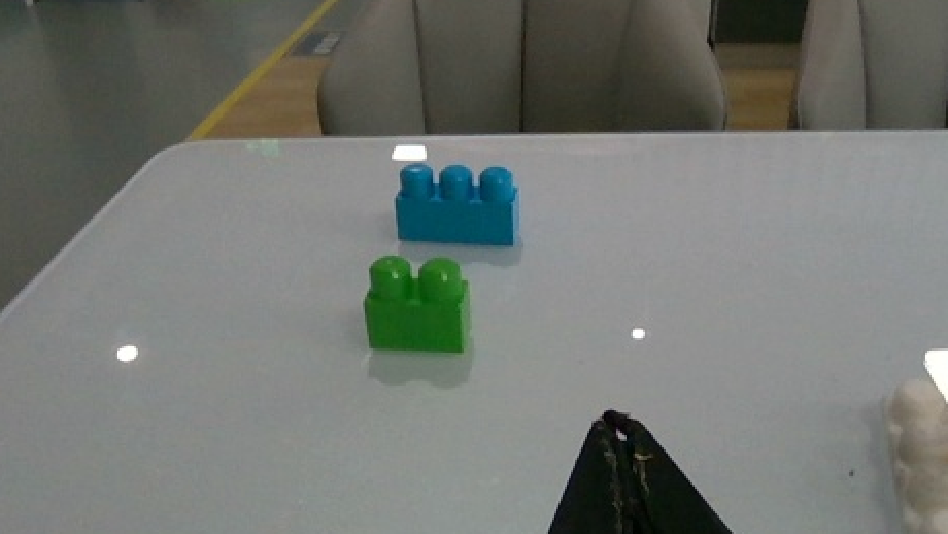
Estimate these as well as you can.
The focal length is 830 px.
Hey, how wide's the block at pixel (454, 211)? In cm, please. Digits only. 6.2
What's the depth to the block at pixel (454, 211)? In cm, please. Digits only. 65.3
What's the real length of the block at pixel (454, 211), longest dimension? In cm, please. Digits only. 9.5
